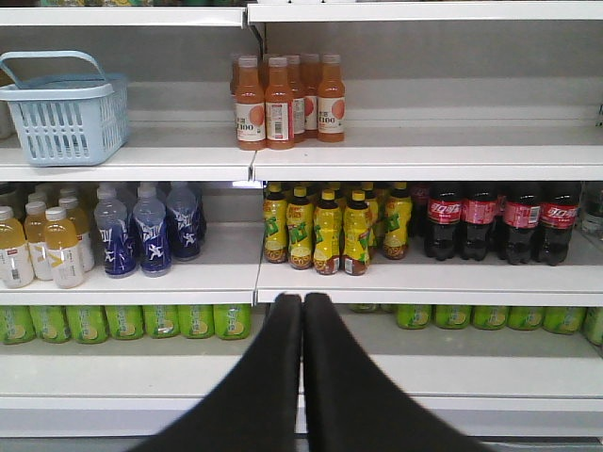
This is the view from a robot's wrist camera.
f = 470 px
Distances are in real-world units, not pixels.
The spot at (443, 201) from the spot at (111, 142), distance? Reply in plain English.

A string stretched from the spot at (443, 201) to the spot at (111, 142) would measure 756 millimeters.

Give the depth of the spot at (550, 127) relative to the camera. Reply in plain English.

The spot at (550, 127) is at a depth of 1203 millimeters.

Please tell me the depth of the yellow-and-green bottles at pixel (329, 232) as seen from the camera. Reply in plain English. Write "can't see it" for anything that's not in the picture.

By my estimate, the yellow-and-green bottles at pixel (329, 232) are 1070 millimeters from the camera.

